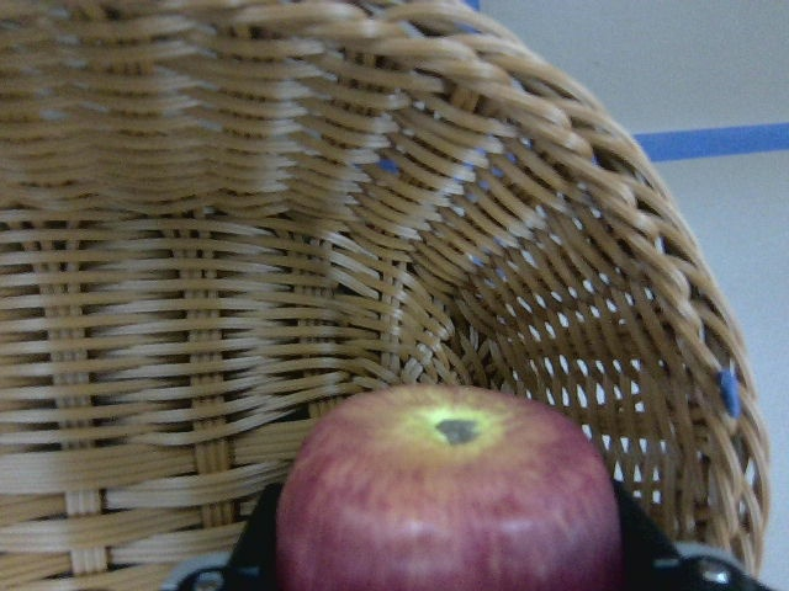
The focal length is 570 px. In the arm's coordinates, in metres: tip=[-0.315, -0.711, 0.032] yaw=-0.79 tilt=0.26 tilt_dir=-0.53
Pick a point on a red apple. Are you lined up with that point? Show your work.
Red apple: at (451, 491)
Going straight down, the gripper lands at: (420, 479)
Error right in the picture ≈ -0.011 m (measured parallel to the ground, though from here the point appears right of the landing spot)
Error up in the picture ≈ 0.020 m (measured parallel to the ground, though from here the point appears below the landing spot)
Picture right, in the arm's axes = (cos(yaw), sin(yaw)) = (cos(-0.79), sin(-0.79)) = (0.704, -0.710)
Picture up, in the arm's axes = (-sin(yaw), cos(yaw)) = (0.710, 0.704)
Move = error right * picture right + error up * picture up = -0.011 * (0.704, -0.710) + 0.020 * (0.710, 0.704) = (0.006, 0.022) m
Target = tip + move = (-0.315, -0.711) + (0.006, 0.022) = (-0.309, -0.689) m
Distance to move = sqrt(0.006^2 + 0.022^2) = 0.023 m
Lined up (within 0.02 m)? 0.023 >= 0.02, so no
